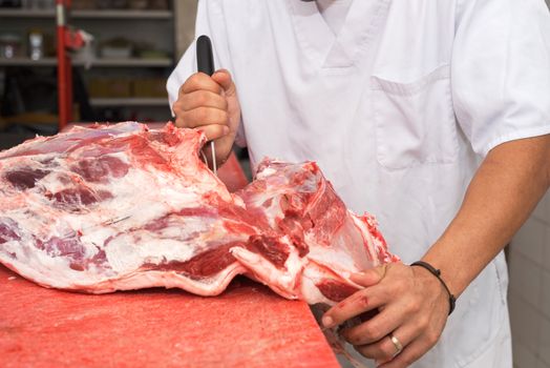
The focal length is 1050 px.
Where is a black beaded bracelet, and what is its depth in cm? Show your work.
Pixel: (439, 278)
Edge pixels: (422, 261), (453, 309)
Apparent size = √((453 - 422)² + (309 - 261)²) = 57 px
True size ≈ 6.8 cm
Depth = focal length × true size / apparent size = 1050 × 6.8 / 57 = 125.3 cm
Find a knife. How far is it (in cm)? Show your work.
Pixel: (207, 69)
Edge pixels: (203, 35), (215, 174)
Apparent size = √((215 - 203)² + (174 - 35)²) = 140 px
True size ≈ 20.1 cm
Depth = focal length × true size / apparent size = 1050 × 20.1 / 140 = 150.8 cm
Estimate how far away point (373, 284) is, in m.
1.162
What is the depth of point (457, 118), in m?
1.516
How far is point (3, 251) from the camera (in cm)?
124.2
